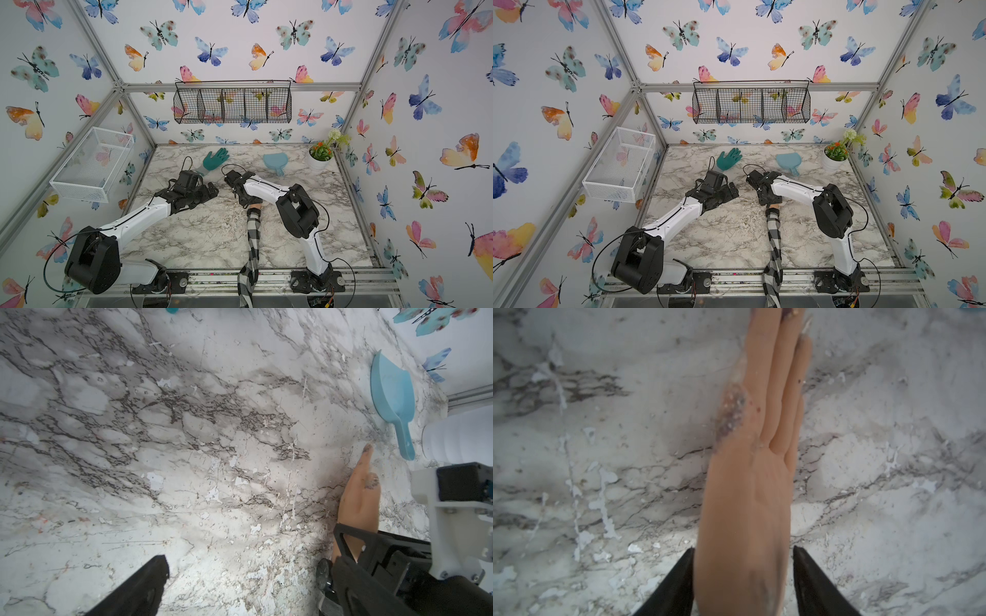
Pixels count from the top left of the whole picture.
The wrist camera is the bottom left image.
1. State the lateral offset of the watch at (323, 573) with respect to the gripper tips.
About 0.108 m to the right.
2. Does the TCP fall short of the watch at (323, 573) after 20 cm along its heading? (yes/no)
No
